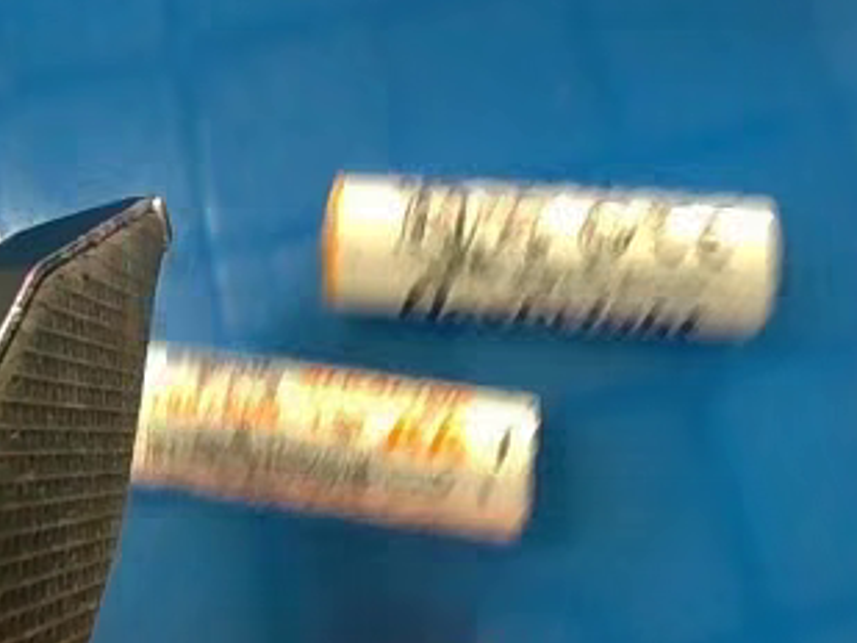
Input: What would a ruler say the battery near (564,259) is, lengthwise? No need to be exact.
Output: 5cm
Input: What's the z-distance of the battery near (564,259) from the camera? No need to be exact.
Output: 12cm
